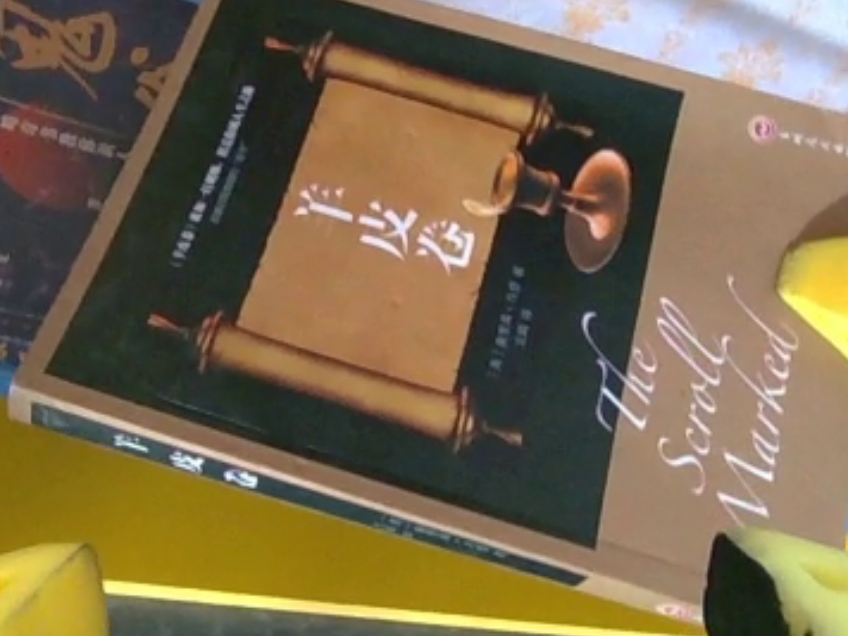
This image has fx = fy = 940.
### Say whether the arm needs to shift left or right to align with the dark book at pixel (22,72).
left

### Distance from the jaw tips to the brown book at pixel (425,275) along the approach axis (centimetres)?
14.0

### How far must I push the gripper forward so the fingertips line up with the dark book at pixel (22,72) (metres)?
0.202

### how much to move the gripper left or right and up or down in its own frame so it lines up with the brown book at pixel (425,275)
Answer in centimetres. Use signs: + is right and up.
(0.3, -4.0)

